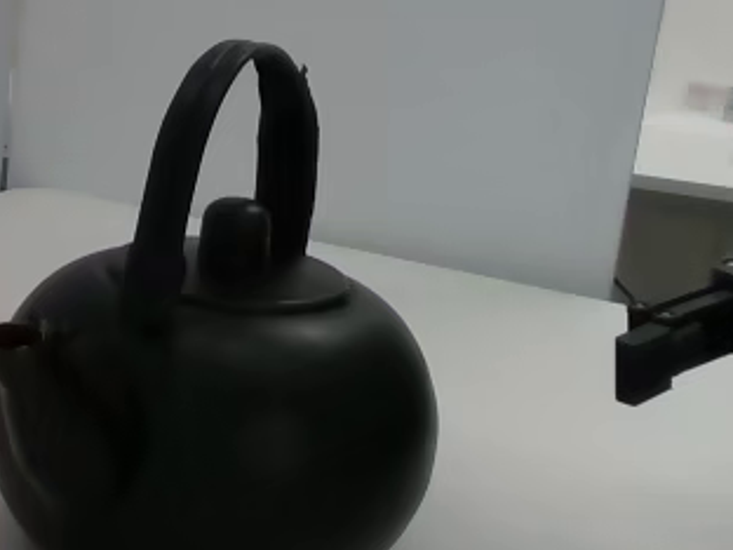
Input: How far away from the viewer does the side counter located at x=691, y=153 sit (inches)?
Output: about 76.6 inches
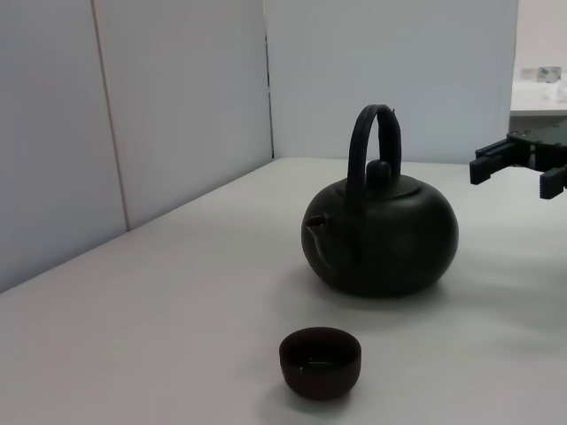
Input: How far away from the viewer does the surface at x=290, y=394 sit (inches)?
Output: about 13.6 inches
